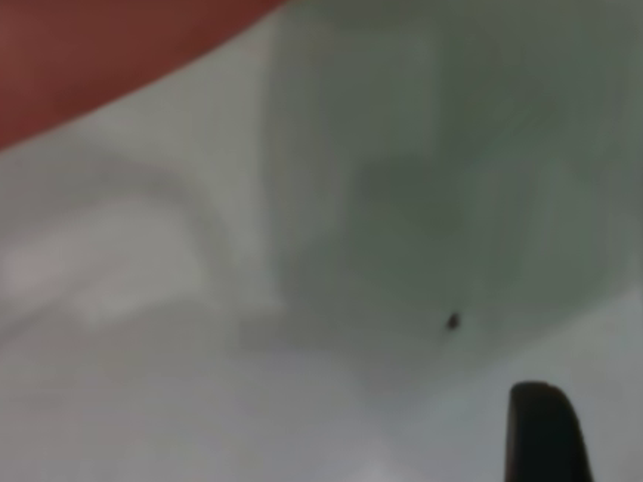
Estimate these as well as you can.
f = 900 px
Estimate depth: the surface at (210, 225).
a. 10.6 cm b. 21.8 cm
b
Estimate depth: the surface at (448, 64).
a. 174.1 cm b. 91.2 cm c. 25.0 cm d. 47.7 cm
c
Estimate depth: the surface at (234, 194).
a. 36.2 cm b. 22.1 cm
b
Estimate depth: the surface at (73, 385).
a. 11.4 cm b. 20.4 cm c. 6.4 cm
b
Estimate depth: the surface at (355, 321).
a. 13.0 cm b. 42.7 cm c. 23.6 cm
c
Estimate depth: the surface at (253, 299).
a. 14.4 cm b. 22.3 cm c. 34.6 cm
b
